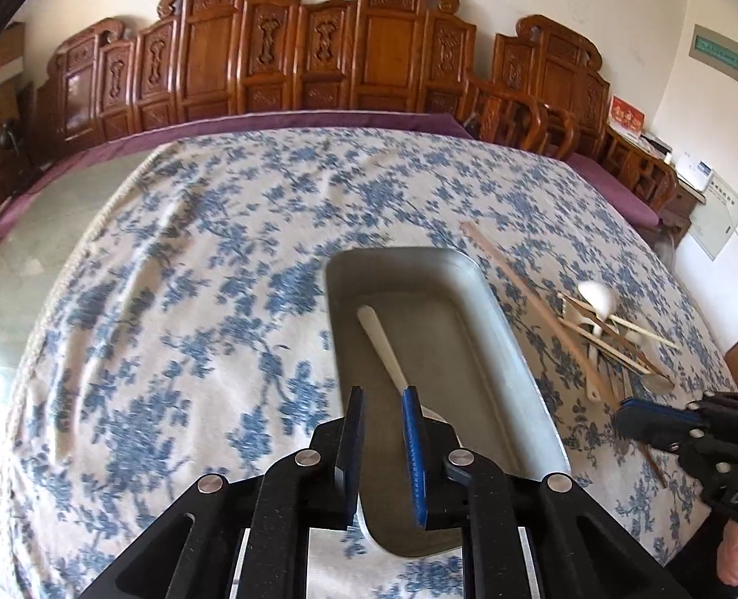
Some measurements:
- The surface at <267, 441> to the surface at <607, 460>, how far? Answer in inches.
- roughly 10.7 in
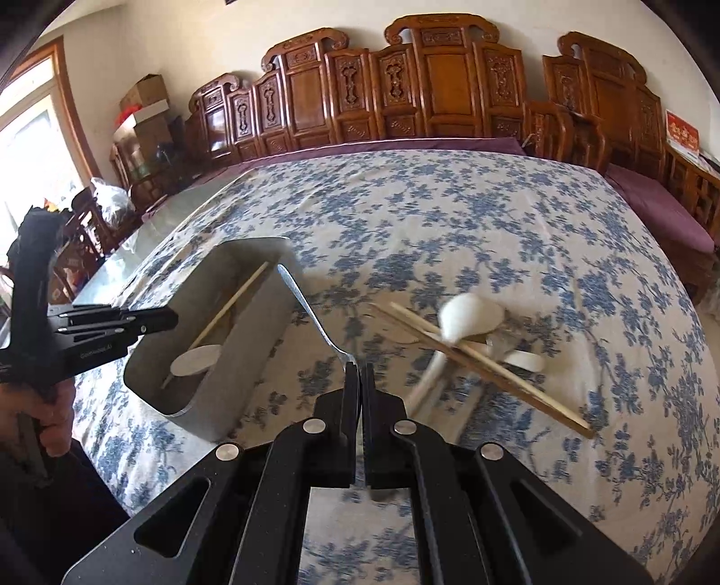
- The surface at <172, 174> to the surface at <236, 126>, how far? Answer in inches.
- roughly 22.7 in
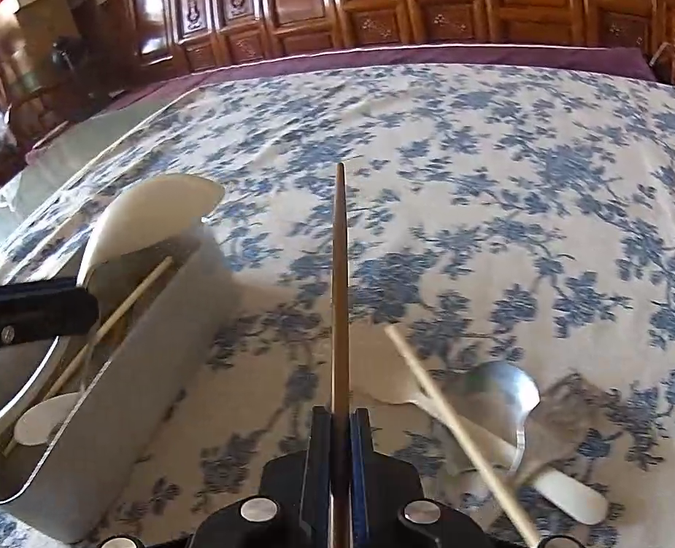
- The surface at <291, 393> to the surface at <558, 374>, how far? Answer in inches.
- roughly 5.4 in
